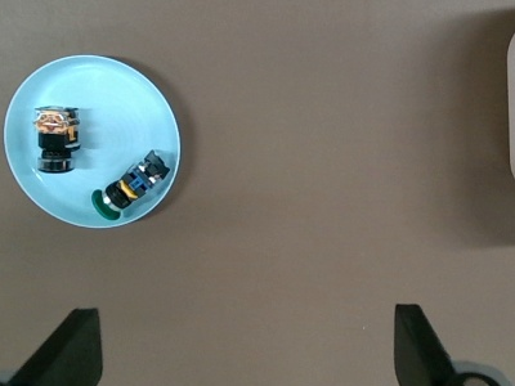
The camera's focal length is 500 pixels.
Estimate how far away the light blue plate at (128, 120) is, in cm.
52.3
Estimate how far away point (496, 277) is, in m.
0.56
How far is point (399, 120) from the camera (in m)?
0.53
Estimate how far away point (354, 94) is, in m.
0.52
